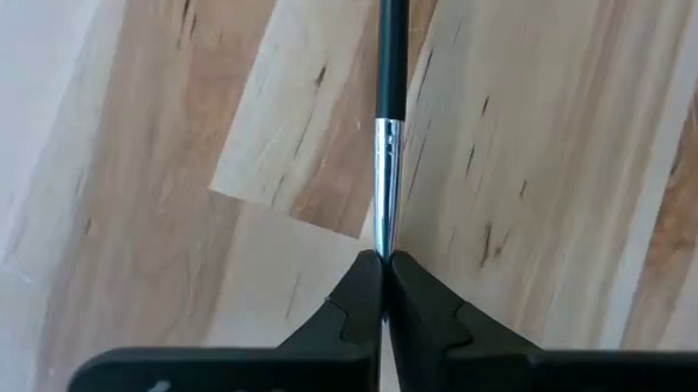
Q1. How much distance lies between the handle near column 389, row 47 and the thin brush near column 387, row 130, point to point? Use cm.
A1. The actual distance between the handle near column 389, row 47 and the thin brush near column 387, row 130 is close to 2.3 cm.

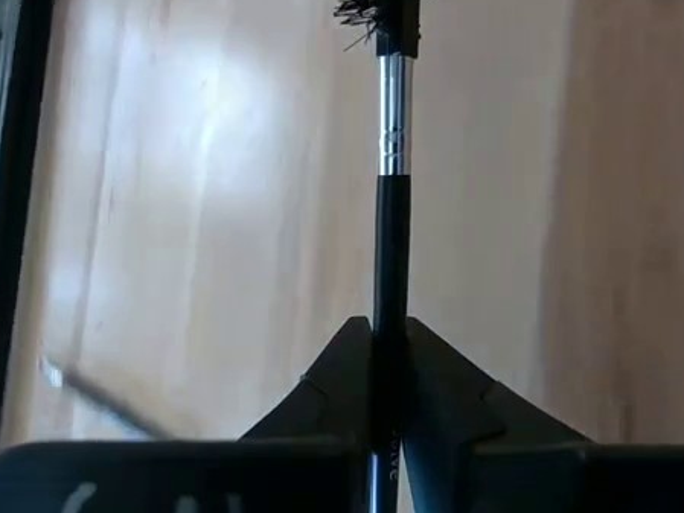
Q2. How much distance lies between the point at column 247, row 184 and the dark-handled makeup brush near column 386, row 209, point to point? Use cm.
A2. The actual distance between the point at column 247, row 184 and the dark-handled makeup brush near column 386, row 209 is close to 10.1 cm.

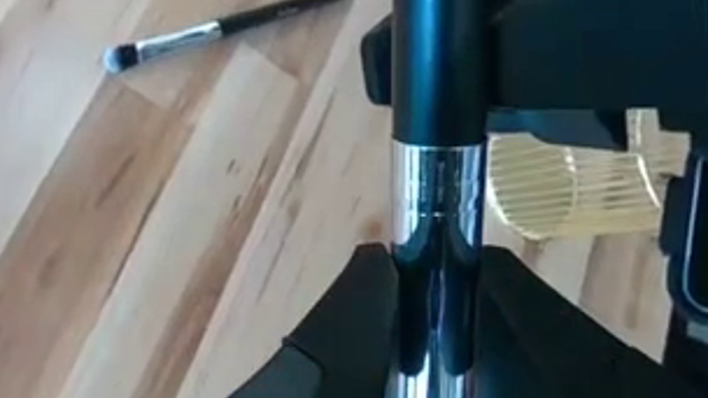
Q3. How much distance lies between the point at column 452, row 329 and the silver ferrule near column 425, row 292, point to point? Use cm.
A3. The actual distance between the point at column 452, row 329 and the silver ferrule near column 425, row 292 is close to 0.6 cm.

